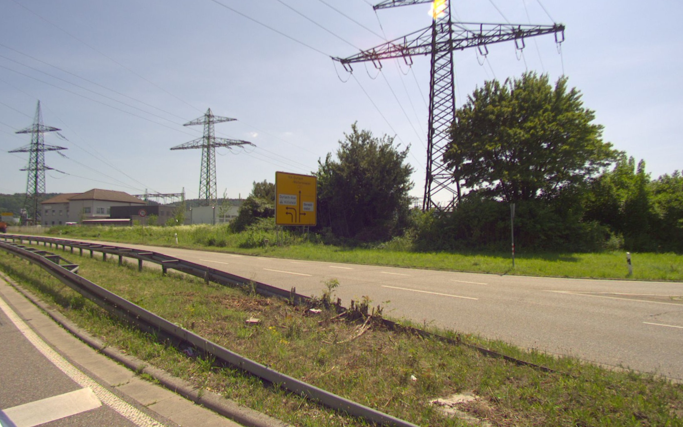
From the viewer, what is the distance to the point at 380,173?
31274mm

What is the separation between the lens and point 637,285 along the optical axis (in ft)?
49.0

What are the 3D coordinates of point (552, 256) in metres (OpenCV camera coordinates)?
(11.10, 2.22, 22.30)

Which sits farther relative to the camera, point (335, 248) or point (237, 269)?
point (335, 248)

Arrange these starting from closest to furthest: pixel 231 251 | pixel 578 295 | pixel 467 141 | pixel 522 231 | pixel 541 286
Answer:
pixel 578 295 < pixel 541 286 < pixel 522 231 < pixel 231 251 < pixel 467 141

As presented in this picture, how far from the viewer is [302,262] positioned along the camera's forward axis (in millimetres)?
21515

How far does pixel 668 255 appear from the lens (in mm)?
23892

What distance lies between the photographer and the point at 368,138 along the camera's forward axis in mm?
33193

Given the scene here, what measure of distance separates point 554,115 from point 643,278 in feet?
41.7

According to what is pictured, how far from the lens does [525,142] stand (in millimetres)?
26127

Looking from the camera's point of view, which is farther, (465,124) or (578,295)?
(465,124)

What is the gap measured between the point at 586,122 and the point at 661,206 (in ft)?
23.7

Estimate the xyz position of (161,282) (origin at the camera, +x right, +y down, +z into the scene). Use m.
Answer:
(-4.41, 1.66, 9.76)

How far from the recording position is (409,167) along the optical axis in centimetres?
3461

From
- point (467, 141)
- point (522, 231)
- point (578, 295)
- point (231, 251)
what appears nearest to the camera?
point (578, 295)

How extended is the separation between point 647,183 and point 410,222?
48.0ft

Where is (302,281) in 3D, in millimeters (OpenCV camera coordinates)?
(-1204, 2021, 12412)

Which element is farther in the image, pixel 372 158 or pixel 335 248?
pixel 372 158

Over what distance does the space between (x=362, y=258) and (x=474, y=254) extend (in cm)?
628

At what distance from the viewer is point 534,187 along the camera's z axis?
1130 inches

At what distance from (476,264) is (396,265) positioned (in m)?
3.78

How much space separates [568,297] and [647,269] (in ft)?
37.8

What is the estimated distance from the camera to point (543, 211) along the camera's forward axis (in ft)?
77.6
